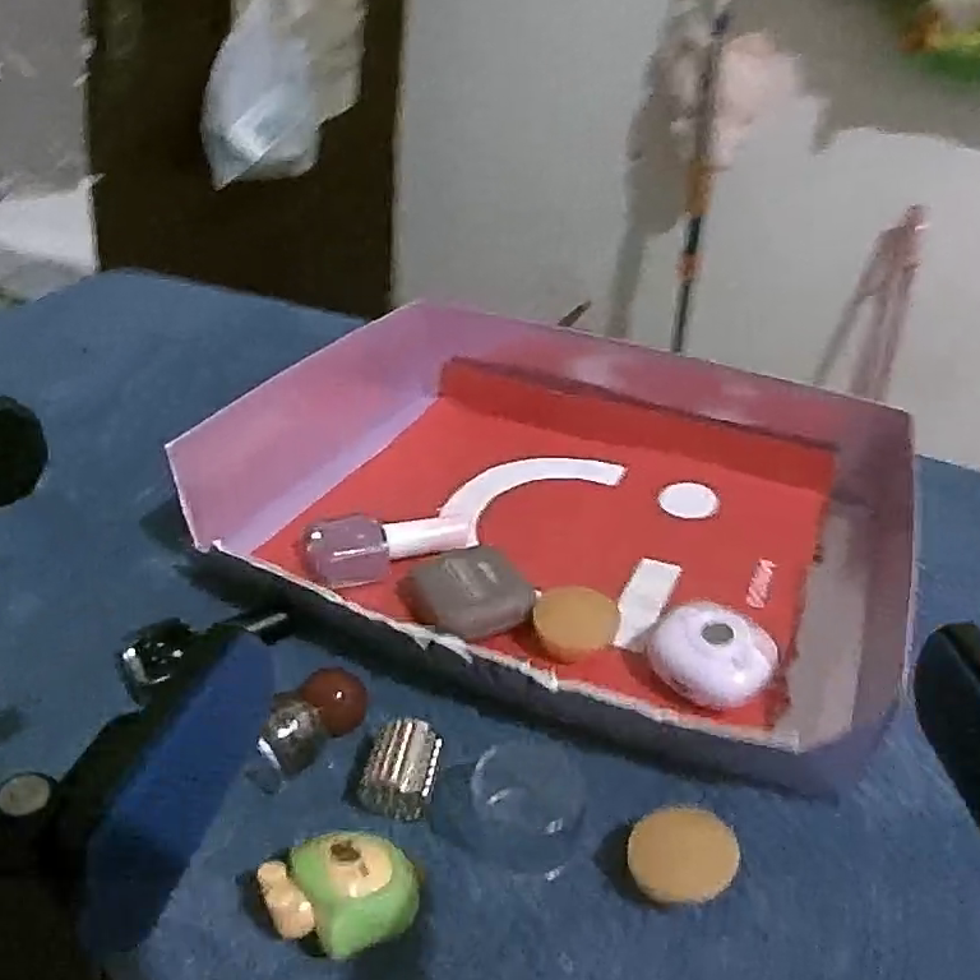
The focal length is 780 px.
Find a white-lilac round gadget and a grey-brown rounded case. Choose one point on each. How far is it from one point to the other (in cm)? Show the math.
White-lilac round gadget: at (713, 651), depth ≈ 30.1 cm
Grey-brown rounded case: at (468, 590), depth ≈ 32.9 cm
Offset across the image ≈ 10.4 cm
Depth offset = 32.9 - 30.1 = 2.8 cm
Distance = sqrt(offset across the image^2 + depth offset^2) = sqrt(10.4^2 + 2.8^2) = 10.8 cm
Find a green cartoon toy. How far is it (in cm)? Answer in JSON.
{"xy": [343, 896], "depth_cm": 18.3}
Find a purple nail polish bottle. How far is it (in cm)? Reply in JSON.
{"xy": [350, 549], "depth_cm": 33.9}
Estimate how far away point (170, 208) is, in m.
1.033
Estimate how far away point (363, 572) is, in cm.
34.3
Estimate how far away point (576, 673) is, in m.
0.316
